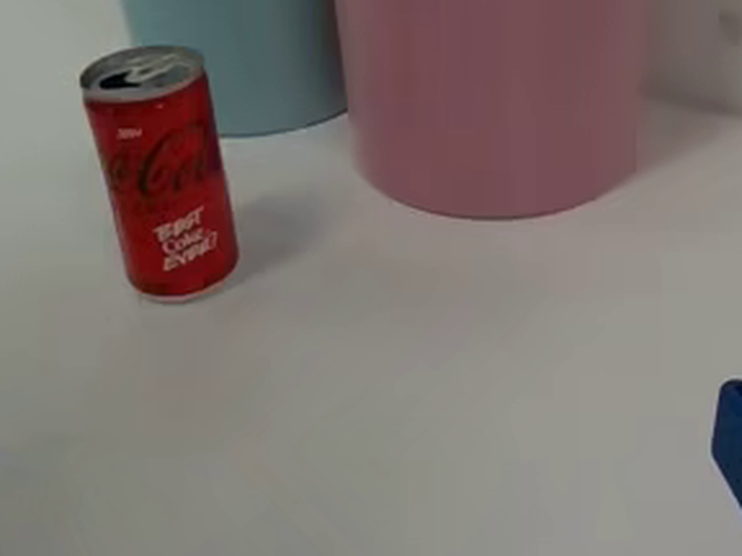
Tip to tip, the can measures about 10.9 centimeters.
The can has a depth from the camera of 41.4 centimeters.
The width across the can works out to 4.9 centimeters.
